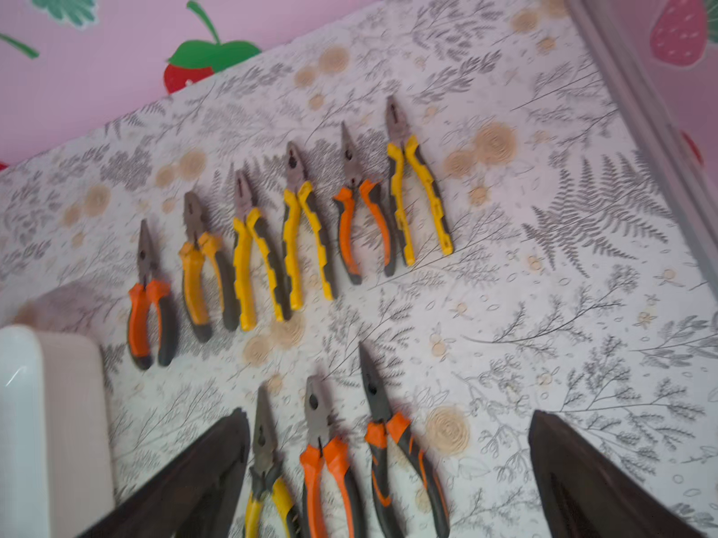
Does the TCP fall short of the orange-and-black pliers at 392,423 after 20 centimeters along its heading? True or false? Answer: false
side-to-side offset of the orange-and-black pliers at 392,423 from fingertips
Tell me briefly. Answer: 0.5 centimeters to the right, approximately.
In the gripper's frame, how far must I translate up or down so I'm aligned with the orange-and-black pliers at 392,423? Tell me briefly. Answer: You'd move 14.9 centimeters down.
